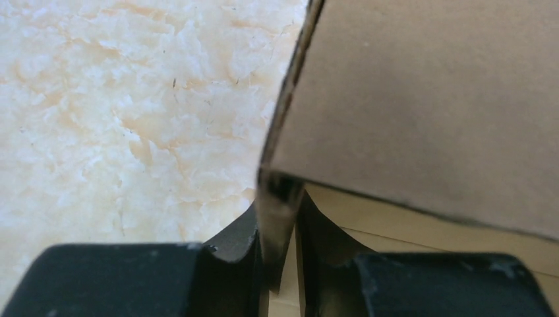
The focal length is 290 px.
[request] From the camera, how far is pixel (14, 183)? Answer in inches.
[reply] 9.1 in
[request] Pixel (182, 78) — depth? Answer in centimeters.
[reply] 25.2 cm
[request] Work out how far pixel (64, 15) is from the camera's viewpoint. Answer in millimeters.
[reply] 270 mm
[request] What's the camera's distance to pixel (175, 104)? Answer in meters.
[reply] 0.246 m
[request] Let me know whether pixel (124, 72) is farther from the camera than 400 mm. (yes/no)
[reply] no
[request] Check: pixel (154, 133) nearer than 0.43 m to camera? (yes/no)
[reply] yes
